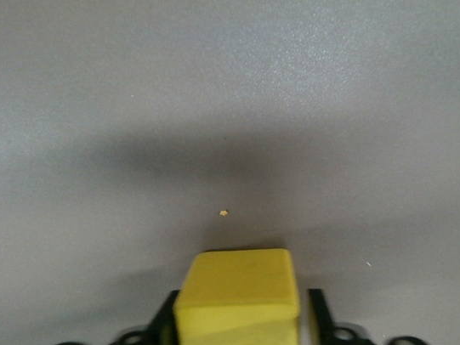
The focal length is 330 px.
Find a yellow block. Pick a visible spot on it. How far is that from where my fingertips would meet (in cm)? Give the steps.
Where the fingertips would meet: pixel (247, 304), depth: about 16.4 cm
Yellow block: pixel (237, 302), depth: about 12.3 cm
Ahead = object depth - fingertip depth = 12.3 - 16.4 = -4.1 cm
Right of the fingertips: about -0.1 cm
Down from the fingertips: about -1.5 cm
Straight-line distance = sqrt(ahead^2 + right^2 + down^2) = sqrt((-4.1)^2 + (-0.1)^2 + (-1.5)^2) = 4.4 cm
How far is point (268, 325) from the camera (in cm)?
12.4
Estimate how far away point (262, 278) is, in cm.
13.9
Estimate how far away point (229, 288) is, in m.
0.132
